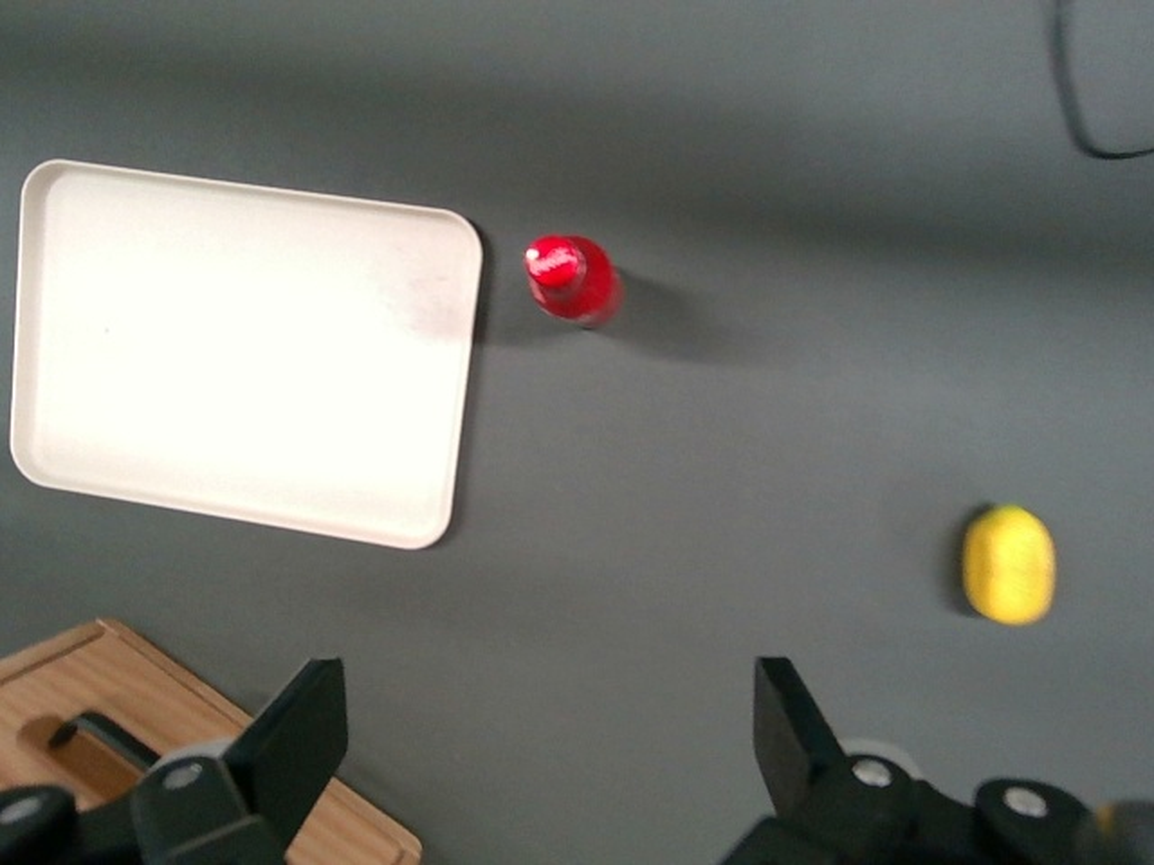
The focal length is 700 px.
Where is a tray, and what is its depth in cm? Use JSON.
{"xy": [244, 350], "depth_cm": 54.9}
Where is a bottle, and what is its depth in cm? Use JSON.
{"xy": [570, 282], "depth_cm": 35.5}
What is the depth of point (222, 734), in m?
0.541
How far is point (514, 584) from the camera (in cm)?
55.4
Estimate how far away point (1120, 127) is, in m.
0.489
